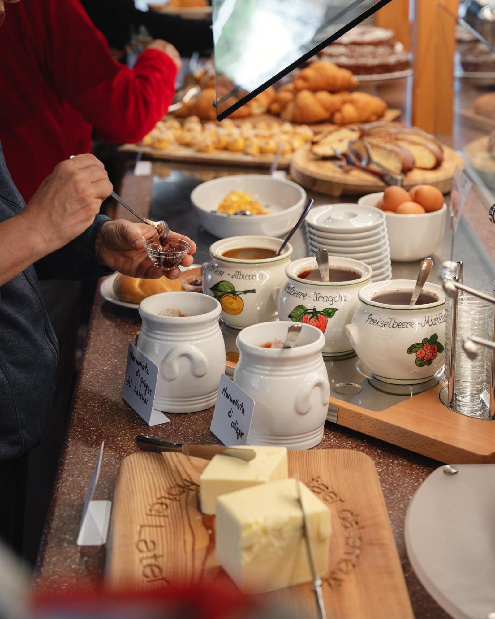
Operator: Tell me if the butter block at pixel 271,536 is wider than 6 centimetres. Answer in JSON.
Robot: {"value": true}
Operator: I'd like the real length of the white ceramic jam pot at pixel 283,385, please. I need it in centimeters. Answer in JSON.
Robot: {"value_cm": 14.3}
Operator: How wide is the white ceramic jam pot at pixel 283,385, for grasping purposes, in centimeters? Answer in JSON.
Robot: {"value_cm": 9.2}
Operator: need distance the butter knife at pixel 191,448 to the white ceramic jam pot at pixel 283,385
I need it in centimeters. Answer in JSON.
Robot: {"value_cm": 13.2}
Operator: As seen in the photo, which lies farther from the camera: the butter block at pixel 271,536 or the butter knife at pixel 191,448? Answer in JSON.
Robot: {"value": "butter knife"}
